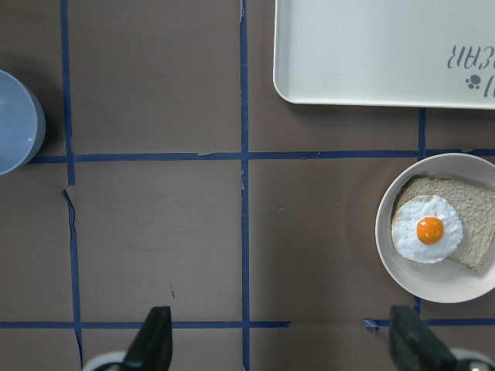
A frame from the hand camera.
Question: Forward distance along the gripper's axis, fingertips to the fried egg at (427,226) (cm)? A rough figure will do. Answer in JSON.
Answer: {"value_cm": 31}

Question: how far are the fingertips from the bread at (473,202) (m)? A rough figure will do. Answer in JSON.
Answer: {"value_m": 0.43}

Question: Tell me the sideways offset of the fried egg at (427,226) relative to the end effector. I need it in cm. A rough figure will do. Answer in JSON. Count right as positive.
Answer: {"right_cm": 22}

